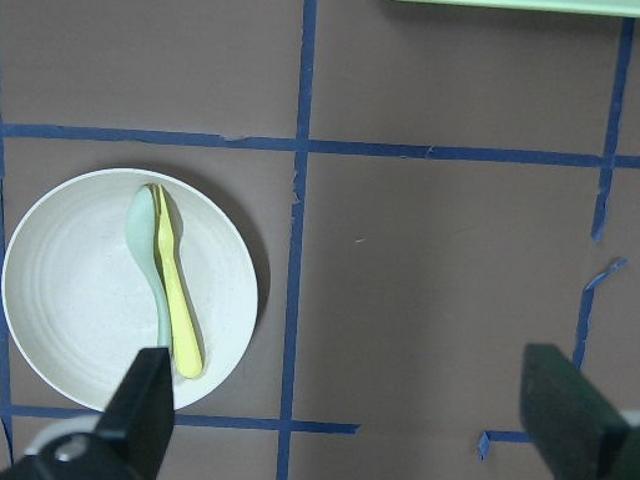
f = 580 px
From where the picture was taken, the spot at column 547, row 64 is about 443 mm away.
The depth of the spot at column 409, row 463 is 512 mm.
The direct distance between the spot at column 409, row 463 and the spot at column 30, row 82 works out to 441 mm.
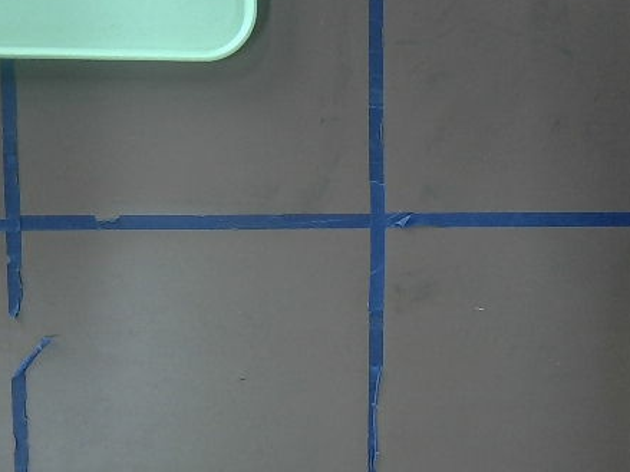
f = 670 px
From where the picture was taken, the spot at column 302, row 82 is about 449 mm away.
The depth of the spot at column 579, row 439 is 461 mm.
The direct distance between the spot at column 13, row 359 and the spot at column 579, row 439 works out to 396 mm.
